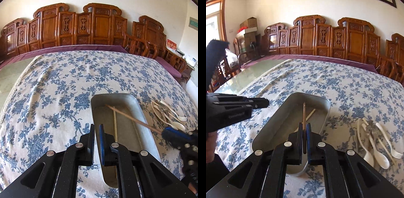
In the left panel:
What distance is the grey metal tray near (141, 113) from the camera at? That's 8.4 in.
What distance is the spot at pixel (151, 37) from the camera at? That's 43.3 in.
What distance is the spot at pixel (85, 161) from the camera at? That's 2.5 in.
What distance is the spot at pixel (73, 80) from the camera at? That's 13.6 in.
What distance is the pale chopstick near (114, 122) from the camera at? That's 9.6 in.
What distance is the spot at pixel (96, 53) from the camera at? That's 22.2 in.
